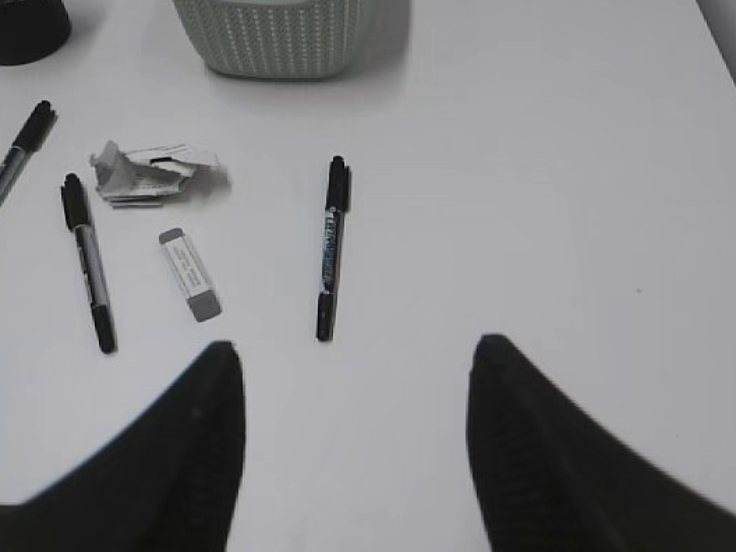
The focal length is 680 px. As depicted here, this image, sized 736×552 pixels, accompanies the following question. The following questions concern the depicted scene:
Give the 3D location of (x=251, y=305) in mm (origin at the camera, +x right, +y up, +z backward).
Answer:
(-67, -17, -396)

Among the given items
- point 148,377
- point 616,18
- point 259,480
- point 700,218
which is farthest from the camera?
point 616,18

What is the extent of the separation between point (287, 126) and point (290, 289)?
142 millimetres

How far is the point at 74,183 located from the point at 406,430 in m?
0.27

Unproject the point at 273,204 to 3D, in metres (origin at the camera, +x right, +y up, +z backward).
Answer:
(-0.061, 0.047, -0.442)

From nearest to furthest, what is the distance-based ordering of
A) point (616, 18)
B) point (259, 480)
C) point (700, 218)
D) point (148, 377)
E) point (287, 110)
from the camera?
1. point (259, 480)
2. point (148, 377)
3. point (700, 218)
4. point (287, 110)
5. point (616, 18)

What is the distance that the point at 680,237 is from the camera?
425 mm

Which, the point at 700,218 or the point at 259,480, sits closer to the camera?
the point at 259,480

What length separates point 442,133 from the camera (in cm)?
48.0

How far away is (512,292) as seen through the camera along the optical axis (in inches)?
15.77

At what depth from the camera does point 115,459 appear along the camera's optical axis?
0.269 feet

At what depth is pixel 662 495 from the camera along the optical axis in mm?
75

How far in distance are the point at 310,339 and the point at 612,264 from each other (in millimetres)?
187

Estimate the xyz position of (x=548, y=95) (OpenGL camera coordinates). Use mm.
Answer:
(134, 134, -503)

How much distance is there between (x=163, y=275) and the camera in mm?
408

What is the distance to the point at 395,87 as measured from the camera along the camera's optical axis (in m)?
0.51

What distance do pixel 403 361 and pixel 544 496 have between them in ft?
0.95

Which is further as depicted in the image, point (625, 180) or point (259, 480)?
point (625, 180)

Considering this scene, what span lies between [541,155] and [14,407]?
0.35 meters

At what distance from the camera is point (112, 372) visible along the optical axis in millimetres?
371

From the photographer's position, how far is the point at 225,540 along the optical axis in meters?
0.11

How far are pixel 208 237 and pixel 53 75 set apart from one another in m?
0.21

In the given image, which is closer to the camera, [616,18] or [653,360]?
[653,360]
